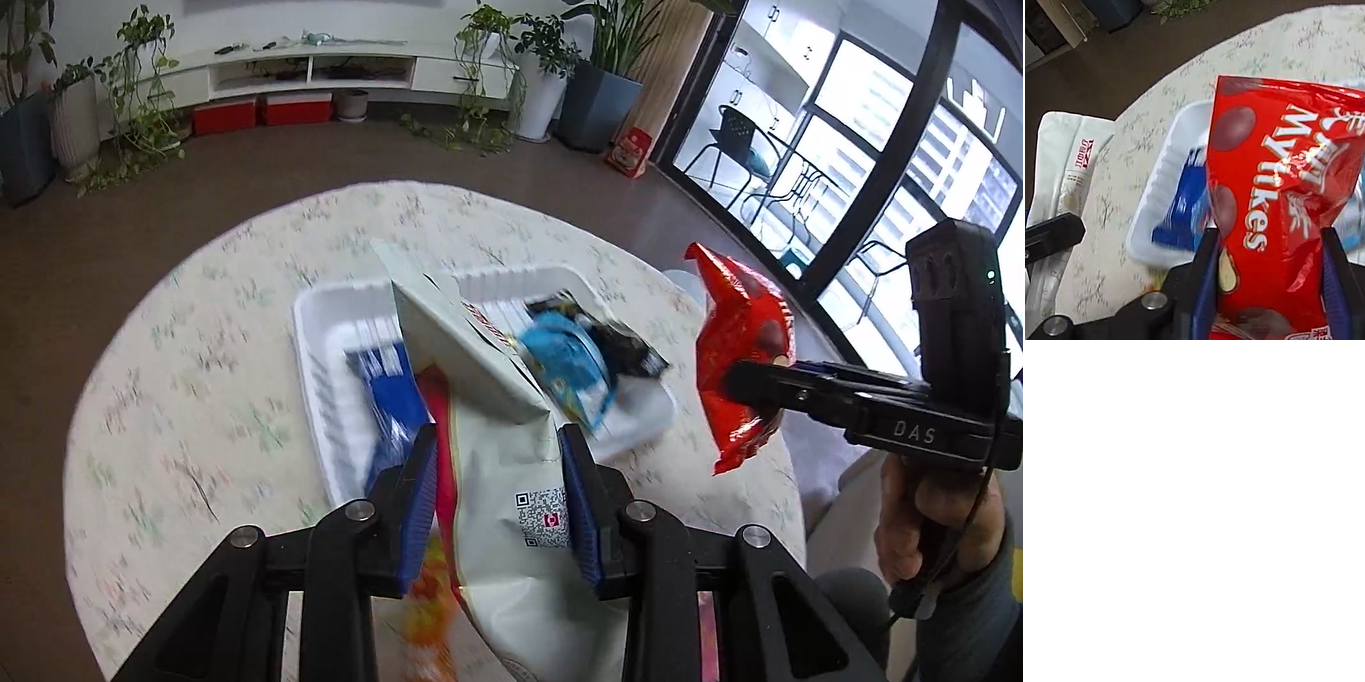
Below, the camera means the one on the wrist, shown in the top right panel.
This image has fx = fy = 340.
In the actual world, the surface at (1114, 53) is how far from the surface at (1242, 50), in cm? ~188.4cm
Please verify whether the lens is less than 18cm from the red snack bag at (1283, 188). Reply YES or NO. YES
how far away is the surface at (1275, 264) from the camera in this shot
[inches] 3.6in.
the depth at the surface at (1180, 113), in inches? Looks like 15.6in.
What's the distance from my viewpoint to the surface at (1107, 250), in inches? Approximately 14.7in.
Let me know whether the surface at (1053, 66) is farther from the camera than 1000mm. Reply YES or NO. YES
